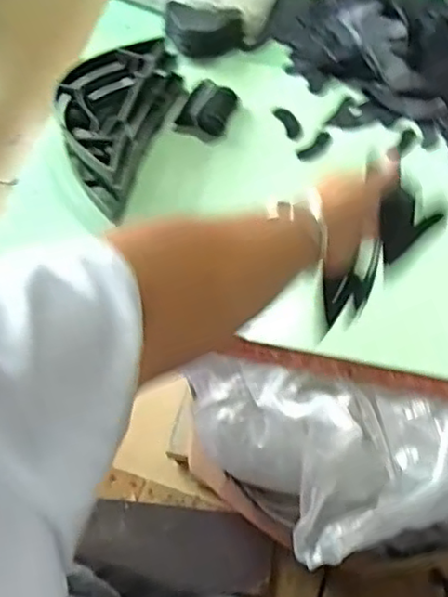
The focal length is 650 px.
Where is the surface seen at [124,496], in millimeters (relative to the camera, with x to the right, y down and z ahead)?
(-197, 397, 1316)

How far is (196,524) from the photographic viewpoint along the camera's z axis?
1.279 meters

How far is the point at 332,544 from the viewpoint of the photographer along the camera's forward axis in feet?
2.710

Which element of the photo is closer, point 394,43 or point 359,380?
point 359,380

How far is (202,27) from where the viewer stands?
109.2cm

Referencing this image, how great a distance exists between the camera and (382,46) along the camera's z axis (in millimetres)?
1074

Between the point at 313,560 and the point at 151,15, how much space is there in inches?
35.97

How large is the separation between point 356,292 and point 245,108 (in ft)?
1.454

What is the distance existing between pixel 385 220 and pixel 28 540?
469 mm

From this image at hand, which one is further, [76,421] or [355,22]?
[355,22]

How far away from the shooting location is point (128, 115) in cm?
98.4

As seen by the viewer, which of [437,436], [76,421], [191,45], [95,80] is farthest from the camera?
[191,45]

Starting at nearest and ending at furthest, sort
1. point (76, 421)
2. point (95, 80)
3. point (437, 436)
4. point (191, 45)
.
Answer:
point (76, 421) < point (437, 436) < point (95, 80) < point (191, 45)

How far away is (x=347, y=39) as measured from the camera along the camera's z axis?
110.0cm

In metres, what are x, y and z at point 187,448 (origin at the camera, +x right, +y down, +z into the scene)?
(-0.080, 0.338, 1.464)

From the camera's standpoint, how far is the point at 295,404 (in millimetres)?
798

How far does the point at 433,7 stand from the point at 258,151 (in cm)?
49.0

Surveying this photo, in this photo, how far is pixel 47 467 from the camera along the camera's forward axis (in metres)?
0.216

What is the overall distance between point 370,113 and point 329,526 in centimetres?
64.0

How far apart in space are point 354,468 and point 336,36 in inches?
28.19

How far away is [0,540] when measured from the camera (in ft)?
0.606

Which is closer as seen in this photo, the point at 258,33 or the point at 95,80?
the point at 95,80

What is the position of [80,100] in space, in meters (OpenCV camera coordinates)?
(-0.200, -0.279, 0.955)
